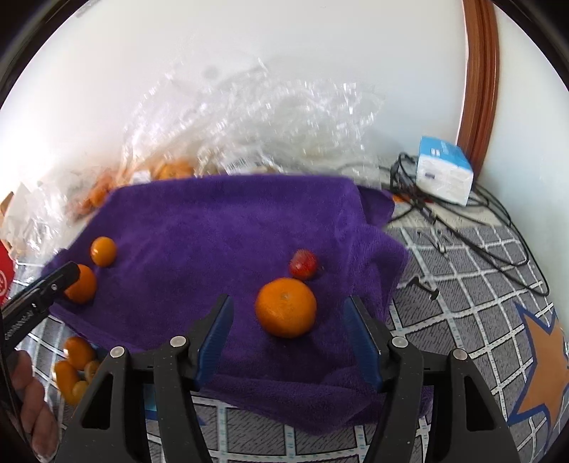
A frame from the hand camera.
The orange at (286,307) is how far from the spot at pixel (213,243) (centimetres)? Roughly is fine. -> About 11 cm
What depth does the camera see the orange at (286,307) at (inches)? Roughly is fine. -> About 5 in
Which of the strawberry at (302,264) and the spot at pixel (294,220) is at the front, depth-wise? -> The strawberry at (302,264)
